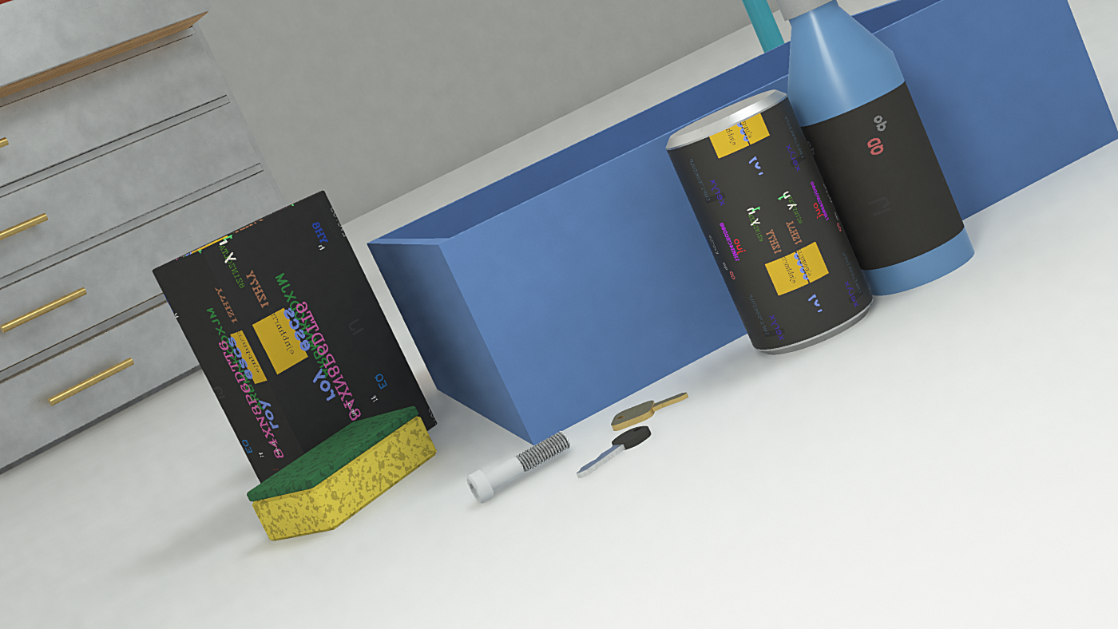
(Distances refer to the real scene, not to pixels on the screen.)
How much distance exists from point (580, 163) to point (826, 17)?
0.371 metres

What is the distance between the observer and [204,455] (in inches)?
49.39

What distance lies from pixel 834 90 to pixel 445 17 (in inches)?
173.67

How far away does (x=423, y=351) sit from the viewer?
1.026 m

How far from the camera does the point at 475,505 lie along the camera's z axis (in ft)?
2.317

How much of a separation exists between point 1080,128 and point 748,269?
26.9 centimetres

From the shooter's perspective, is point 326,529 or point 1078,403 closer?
point 1078,403

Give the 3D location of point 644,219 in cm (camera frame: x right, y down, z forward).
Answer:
(4.7, -5.2, 77.8)

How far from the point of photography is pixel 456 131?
4.966m

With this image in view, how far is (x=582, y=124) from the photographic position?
157.42 inches

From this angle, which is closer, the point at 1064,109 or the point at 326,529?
the point at 326,529

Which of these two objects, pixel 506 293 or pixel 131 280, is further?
pixel 131 280

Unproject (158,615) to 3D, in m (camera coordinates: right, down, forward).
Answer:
(-0.218, 0.164, 0.777)

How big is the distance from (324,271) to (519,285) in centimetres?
18.5

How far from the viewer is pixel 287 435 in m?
0.864

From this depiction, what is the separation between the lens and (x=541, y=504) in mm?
658

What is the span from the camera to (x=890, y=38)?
2.659ft

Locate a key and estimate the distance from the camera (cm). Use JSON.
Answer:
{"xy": [643, 412], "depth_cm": 72.1}
